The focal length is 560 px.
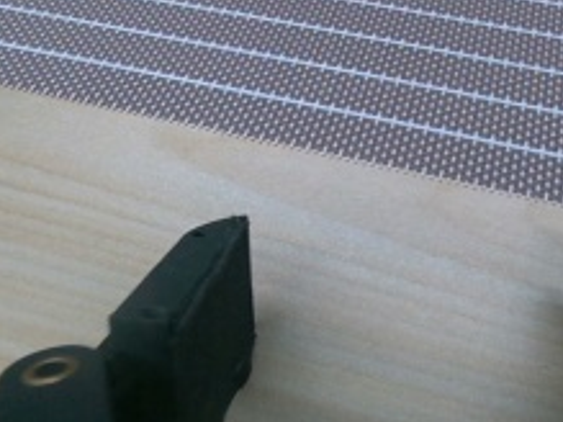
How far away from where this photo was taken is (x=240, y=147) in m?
0.133

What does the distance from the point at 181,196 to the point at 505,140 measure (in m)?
0.074

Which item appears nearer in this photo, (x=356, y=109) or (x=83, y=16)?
(x=356, y=109)

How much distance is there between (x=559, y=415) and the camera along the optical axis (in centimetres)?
9.2

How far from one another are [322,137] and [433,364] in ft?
0.189

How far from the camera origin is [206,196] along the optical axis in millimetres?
127

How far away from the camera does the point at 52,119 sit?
0.146 m

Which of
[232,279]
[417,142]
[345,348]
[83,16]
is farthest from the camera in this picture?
[83,16]

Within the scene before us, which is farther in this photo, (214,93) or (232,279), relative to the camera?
(214,93)

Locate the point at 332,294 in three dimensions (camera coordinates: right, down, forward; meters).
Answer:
(0.011, 0.017, 0.111)

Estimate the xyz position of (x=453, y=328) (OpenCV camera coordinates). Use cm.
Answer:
(3.3, 2.2, 10.3)

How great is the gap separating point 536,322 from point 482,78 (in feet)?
0.207

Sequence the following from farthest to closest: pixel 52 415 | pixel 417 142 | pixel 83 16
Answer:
pixel 83 16 → pixel 417 142 → pixel 52 415

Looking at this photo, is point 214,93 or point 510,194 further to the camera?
point 214,93

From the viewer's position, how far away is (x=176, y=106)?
14.2 centimetres

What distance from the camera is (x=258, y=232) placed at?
12.1 cm

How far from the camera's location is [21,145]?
0.143 meters

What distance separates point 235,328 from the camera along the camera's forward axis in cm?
8.4

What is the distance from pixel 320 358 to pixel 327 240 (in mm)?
25

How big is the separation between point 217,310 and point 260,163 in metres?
0.059

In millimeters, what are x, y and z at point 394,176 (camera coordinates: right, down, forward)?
(25, -8, 122)

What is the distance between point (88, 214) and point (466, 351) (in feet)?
0.279

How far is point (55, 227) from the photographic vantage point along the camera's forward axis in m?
0.129
